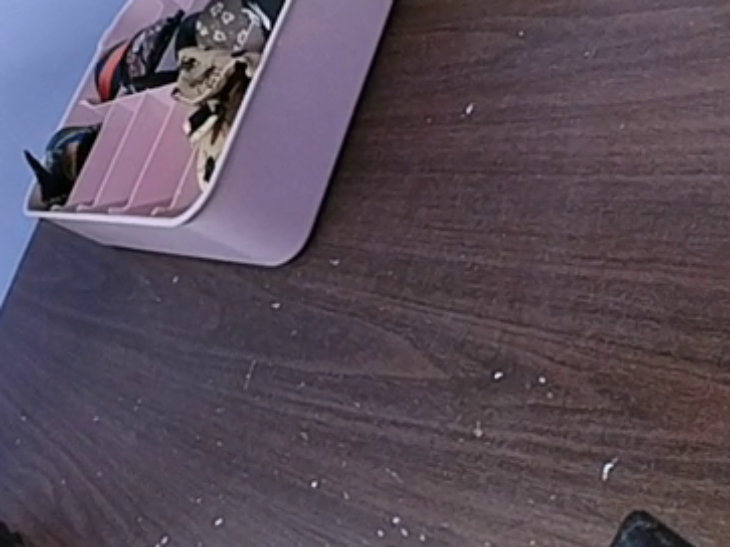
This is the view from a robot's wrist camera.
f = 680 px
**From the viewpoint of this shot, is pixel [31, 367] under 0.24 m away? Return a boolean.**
false

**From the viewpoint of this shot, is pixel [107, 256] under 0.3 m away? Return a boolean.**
false

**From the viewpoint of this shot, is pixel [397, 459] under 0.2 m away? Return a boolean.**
false

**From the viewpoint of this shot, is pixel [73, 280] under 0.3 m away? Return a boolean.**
false

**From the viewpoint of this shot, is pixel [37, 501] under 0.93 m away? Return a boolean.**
true

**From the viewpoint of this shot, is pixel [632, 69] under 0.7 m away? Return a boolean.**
true

